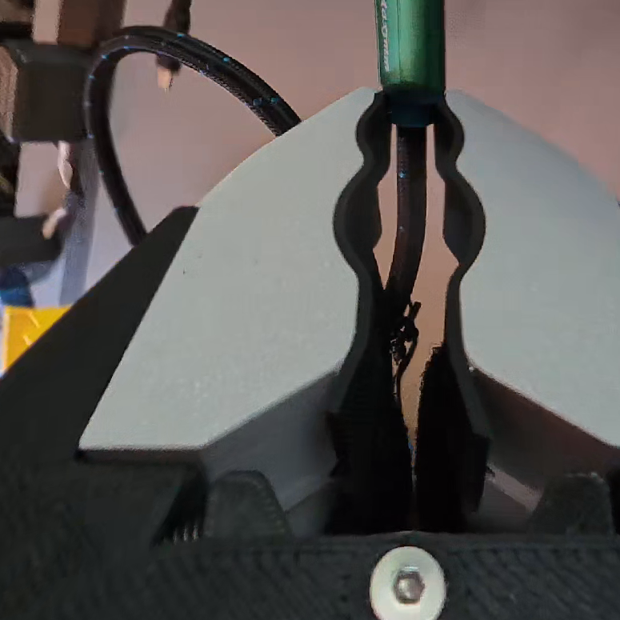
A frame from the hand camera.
[request] Please report the distance between the lens and the spot at pixel [583, 338].
[reply] about 7.3 cm
[request] Find the distance between the spot at pixel [66, 587] and the camera.
[reply] about 6.1 cm
[request] From where this photo was taken, how far away is the spot at pixel [26, 243]?
[reply] about 63.9 cm
[request] Check which of the spot at pixel [154, 135] and the spot at pixel [581, 338] is farther from the camera.
[reply] the spot at pixel [154, 135]
[request] How far is the spot at pixel [581, 338] away from the spot at pixel [70, 264]?
[reply] about 62.0 cm
[request] Distance of the spot at pixel [70, 264] from the lens?
[reply] about 64.1 cm
[request] Determine whether the spot at pixel [349, 395] is located at a distance greater than 6 cm from the camera.
[reply] yes
[request] How far is the spot at pixel [26, 243] away from the spot at pixel [349, 395]?
[reply] about 62.5 cm
